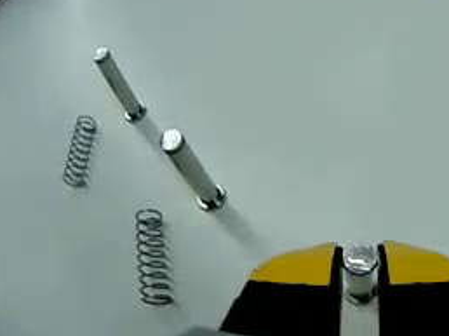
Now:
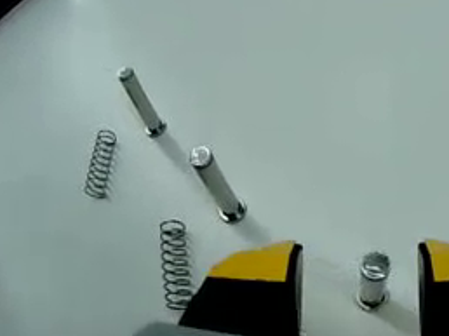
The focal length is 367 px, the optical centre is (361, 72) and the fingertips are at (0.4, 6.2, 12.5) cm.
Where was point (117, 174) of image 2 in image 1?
[96, 161]
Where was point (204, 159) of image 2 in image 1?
[175, 143]
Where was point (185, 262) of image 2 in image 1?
[162, 253]
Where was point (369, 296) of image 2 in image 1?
[357, 290]
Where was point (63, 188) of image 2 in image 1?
[44, 179]
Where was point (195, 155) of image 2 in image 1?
[166, 139]
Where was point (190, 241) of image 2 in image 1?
[168, 231]
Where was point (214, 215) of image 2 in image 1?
[193, 202]
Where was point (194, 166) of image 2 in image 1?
[165, 150]
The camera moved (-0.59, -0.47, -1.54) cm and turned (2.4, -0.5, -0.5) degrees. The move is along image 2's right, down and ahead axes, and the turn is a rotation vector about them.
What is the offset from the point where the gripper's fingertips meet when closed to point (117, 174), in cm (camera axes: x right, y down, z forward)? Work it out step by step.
Same point in image 1: (96, 161)
Lens distortion: too large to triangulate
Depth ≈ 20.9 cm
Right of the camera ≈ -17.2 cm
Down from the camera ≈ 7.2 cm
From the fingertips = (right, down, depth) - fingertips = (-17.2, 7.2, 20.9) - (0.4, 6.2, 12.5) = (-17.6, 1.0, 8.4) cm
Between the fingers? no
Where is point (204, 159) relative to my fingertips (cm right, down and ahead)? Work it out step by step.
Same point in image 1: (175, 143)
Lens distortion: too large to triangulate
Depth ≈ 15.7 cm
Right of the camera ≈ -7.4 cm
Down from the camera ≈ 4.1 cm
From the fingertips = (right, down, depth) - fingertips = (-7.4, 4.1, 15.7) - (0.4, 6.2, 12.5) = (-7.8, -2.1, 3.2) cm
Between the fingers? no
